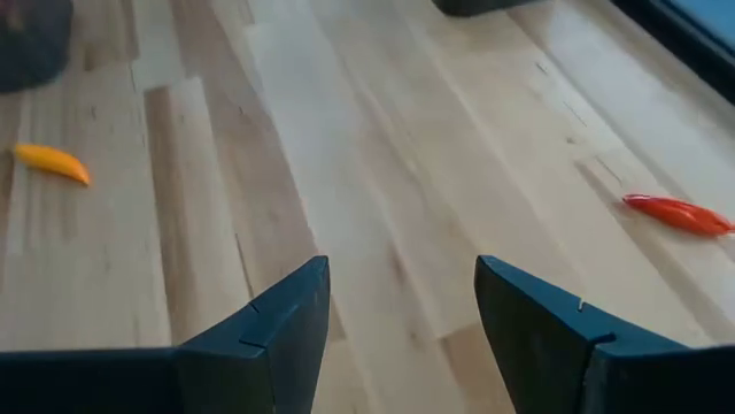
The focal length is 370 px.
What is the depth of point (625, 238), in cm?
22.1
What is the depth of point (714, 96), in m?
0.277
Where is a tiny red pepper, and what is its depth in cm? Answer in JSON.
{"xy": [685, 216], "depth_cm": 21.8}
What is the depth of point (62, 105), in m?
0.280
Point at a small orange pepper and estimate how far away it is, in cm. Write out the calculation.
Position in the image: (41, 156)
Opposite edges: (14, 148), (87, 172)
Span in the image = √((87 − 14)² + (172 − 148)²) = 77 px
Physical span ≈ 5.1 cm
Depth = focal length × physical span / span in the image = 370 × 5.1 / 77 = 24.5 cm
